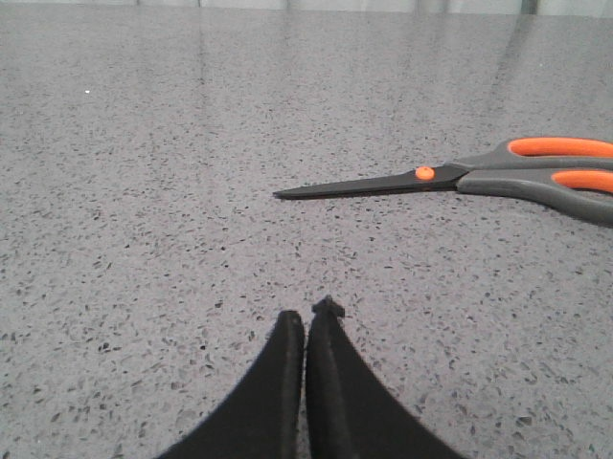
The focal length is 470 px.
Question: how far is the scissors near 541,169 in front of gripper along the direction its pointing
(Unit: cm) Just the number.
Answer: 14.8

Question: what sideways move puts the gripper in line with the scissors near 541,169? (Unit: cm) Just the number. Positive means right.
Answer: 12.8

